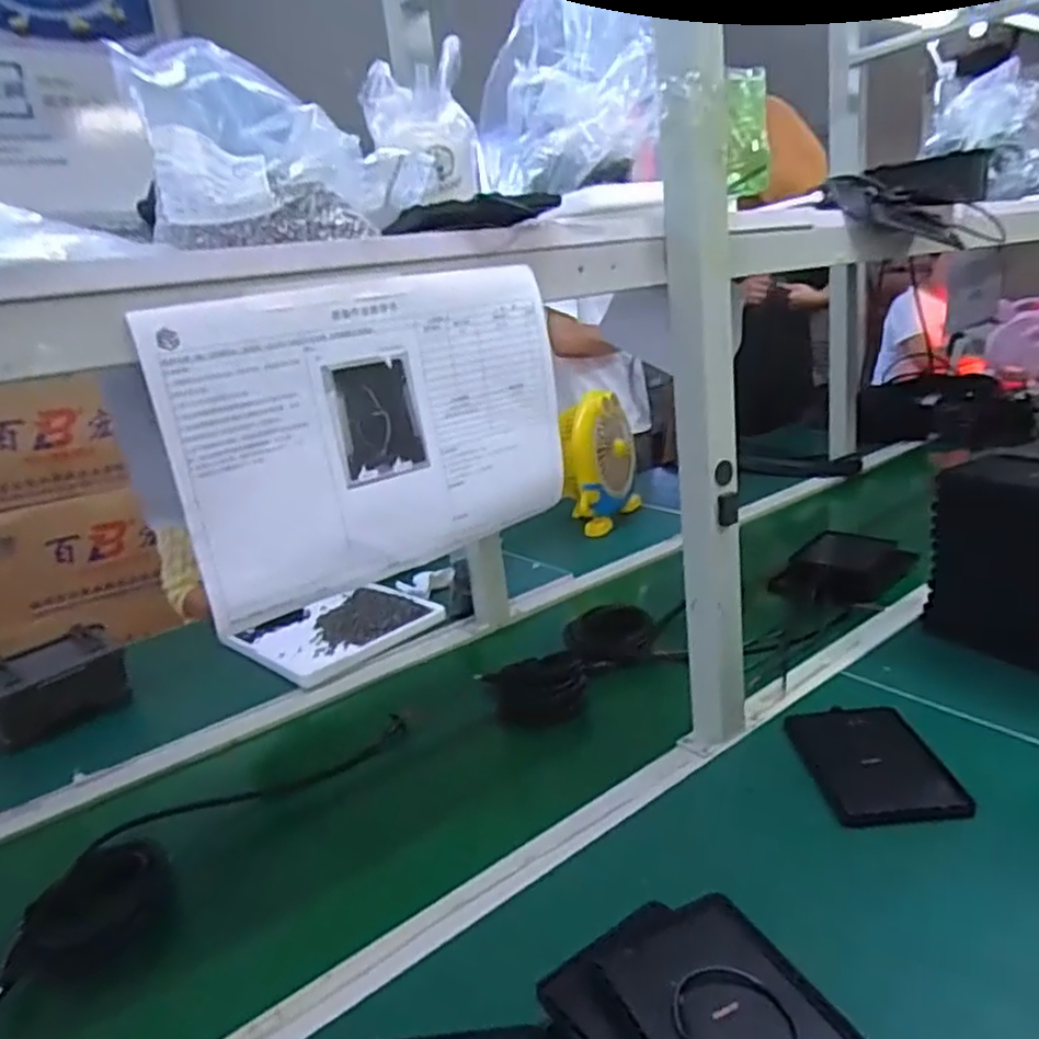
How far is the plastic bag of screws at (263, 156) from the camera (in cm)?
56.6
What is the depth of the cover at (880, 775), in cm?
73.8
